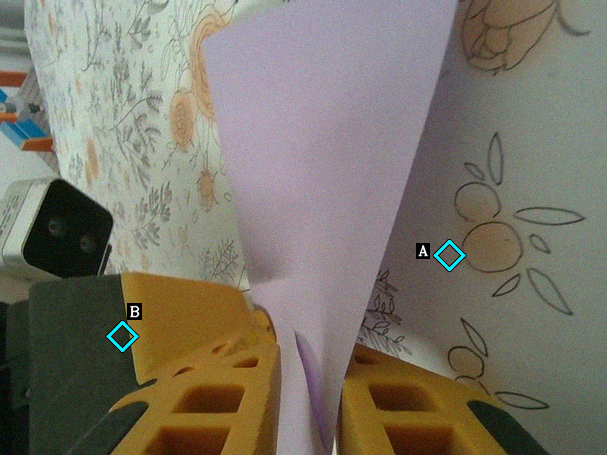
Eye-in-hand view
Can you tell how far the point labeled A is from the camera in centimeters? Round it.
Around 9 centimeters
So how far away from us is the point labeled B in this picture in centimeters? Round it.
Around 10 centimeters
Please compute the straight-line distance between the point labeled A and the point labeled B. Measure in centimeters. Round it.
Around 9 centimeters
